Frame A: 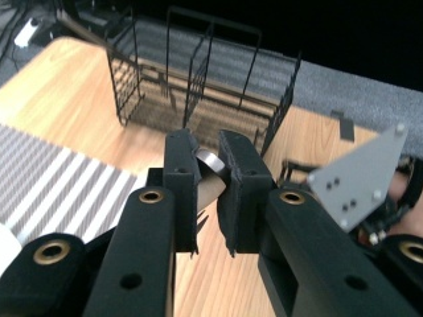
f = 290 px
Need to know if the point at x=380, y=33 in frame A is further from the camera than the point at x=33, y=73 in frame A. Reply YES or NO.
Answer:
YES
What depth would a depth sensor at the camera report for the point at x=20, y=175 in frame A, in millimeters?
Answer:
345 mm
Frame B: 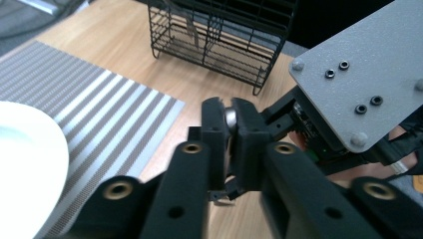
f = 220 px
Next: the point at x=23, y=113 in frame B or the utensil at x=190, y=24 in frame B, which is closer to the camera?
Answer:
the point at x=23, y=113 in frame B
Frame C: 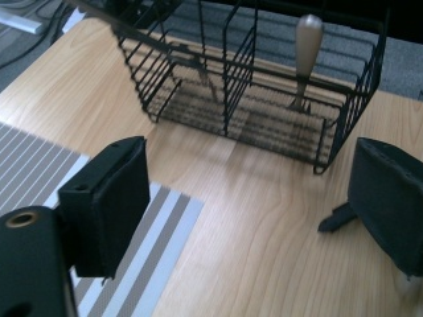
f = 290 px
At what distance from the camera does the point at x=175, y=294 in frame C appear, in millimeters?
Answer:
246 mm
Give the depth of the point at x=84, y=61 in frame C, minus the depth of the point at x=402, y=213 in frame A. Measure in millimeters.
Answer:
145 mm
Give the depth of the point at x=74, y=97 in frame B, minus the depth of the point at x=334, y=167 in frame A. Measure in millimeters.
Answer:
81 mm
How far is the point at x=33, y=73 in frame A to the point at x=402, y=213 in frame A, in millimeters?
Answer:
527 mm
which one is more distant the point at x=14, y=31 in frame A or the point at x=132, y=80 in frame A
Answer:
the point at x=14, y=31 in frame A
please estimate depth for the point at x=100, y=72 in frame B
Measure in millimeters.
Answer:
361 mm
